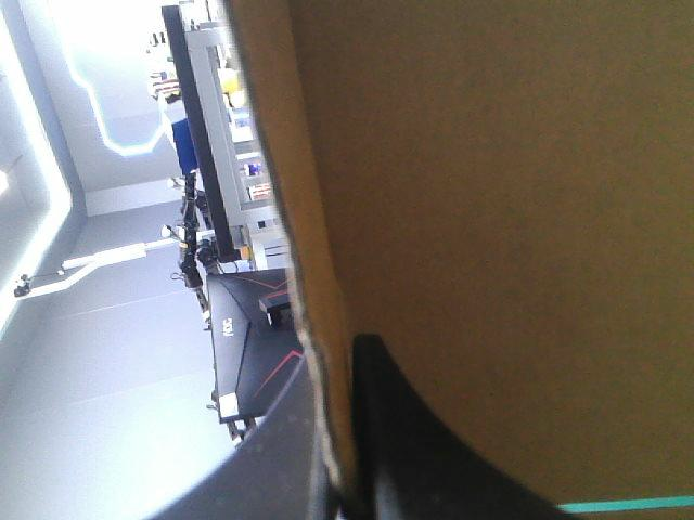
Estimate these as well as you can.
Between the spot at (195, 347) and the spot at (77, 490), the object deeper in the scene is the spot at (195, 347).
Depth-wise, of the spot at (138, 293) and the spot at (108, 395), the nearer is the spot at (108, 395).
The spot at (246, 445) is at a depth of 0.08m.
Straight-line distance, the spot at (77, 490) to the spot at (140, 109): 2.79m.
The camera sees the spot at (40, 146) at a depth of 4.01m.
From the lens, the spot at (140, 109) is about 4.24m away.
